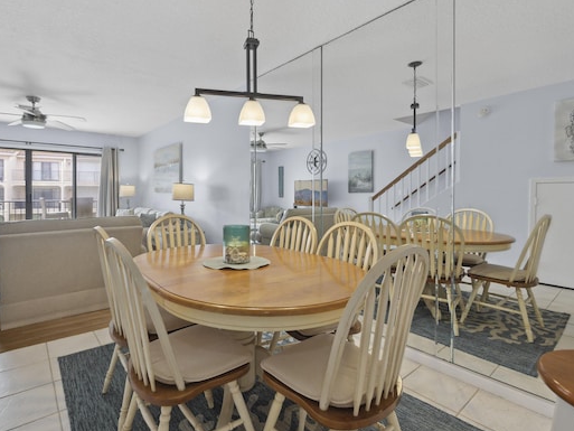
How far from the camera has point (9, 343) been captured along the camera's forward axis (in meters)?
2.21

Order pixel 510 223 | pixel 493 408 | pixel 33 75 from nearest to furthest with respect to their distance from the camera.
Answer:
pixel 493 408
pixel 510 223
pixel 33 75

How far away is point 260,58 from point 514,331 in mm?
2983

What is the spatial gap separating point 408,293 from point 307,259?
32.4 inches

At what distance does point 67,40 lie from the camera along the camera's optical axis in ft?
8.32

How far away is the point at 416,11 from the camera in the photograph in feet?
7.49

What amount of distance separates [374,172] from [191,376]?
2.40 m

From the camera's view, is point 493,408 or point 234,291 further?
point 493,408

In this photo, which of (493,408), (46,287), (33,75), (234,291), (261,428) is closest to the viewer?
(234,291)

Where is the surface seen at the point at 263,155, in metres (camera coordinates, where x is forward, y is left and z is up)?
(3.74, 0.30, 0.73)

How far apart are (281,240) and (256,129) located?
186cm

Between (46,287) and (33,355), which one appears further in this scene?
(46,287)

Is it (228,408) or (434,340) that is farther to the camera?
(434,340)

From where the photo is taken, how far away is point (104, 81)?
352 centimetres

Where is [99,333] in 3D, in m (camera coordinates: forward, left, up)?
(2.42, 1.50, -0.93)

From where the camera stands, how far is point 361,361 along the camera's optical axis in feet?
3.18

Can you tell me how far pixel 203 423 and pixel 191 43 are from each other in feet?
9.18

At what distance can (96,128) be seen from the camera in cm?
594

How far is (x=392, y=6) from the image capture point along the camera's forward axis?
2.29 m

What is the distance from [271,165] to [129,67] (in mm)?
1850

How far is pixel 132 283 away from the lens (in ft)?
3.36

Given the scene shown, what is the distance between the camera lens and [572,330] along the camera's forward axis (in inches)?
78.2

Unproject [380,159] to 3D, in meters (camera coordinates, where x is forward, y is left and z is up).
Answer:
(2.95, -0.84, 0.52)
